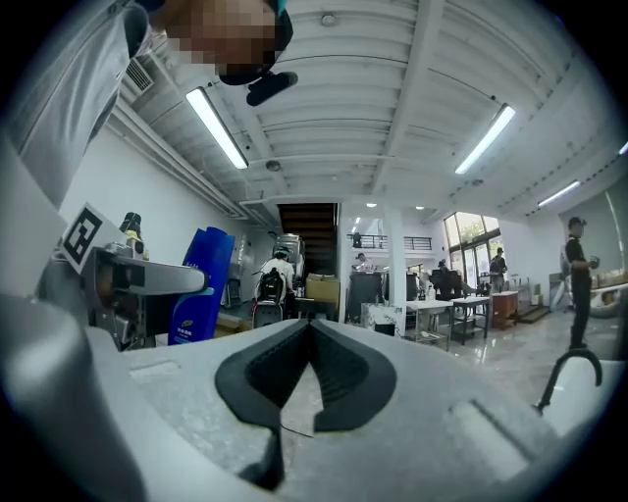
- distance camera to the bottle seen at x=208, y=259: 0.14 metres
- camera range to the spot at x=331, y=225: 3.43 metres
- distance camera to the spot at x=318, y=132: 1.61 metres
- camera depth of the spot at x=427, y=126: 1.21 metres
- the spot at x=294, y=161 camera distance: 2.12 metres
